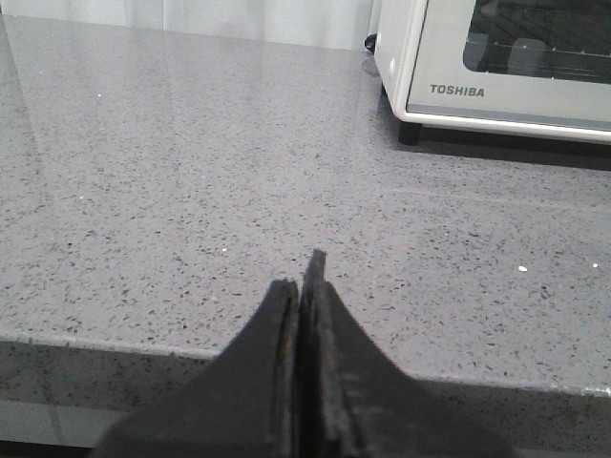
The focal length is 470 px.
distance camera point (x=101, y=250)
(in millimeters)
About 235 mm.
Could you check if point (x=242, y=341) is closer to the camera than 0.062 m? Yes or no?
No
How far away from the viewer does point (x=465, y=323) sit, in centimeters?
I'd estimate 21.1 cm.
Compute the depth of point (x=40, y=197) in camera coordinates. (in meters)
0.275 m or so.
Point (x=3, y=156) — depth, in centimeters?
About 31.8 cm from the camera.
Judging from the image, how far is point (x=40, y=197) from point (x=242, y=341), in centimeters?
Estimated: 23.8 cm.
